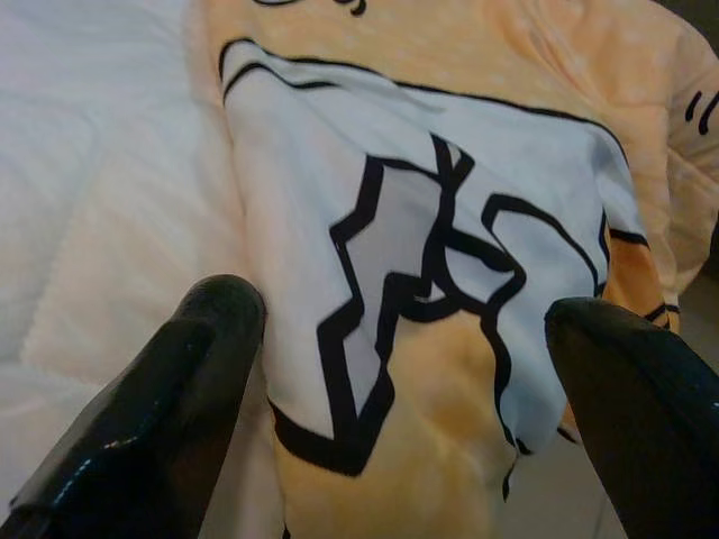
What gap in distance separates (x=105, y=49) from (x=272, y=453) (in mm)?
141

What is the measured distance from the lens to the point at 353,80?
16.5cm

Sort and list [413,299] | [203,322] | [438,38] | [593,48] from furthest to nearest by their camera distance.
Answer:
[593,48] → [438,38] → [413,299] → [203,322]

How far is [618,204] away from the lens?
0.746 feet

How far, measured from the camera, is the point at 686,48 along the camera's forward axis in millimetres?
304

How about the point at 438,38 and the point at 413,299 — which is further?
the point at 438,38

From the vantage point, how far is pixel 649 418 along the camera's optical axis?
0.066 metres

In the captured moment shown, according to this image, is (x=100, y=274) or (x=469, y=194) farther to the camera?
(x=469, y=194)

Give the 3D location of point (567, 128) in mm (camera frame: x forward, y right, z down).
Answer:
(207, 93, -65)

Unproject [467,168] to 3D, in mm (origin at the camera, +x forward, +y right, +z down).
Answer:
(159, 36, -35)

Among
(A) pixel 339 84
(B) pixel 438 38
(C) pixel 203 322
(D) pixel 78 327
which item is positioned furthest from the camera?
(B) pixel 438 38

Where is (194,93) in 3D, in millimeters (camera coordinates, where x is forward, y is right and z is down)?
(146, -54, -57)

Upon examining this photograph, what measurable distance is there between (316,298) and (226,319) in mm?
29

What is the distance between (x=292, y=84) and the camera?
0.148 m

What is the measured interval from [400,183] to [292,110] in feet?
0.124

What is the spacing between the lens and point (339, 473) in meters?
0.097

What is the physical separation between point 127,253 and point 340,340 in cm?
5.6

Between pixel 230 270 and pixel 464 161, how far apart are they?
3.58 inches

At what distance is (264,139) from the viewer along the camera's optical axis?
122 millimetres

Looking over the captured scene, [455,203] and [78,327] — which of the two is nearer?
[78,327]

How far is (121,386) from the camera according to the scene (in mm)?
65

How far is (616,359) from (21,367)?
11.3 cm

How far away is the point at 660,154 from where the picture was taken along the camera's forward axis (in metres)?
0.264
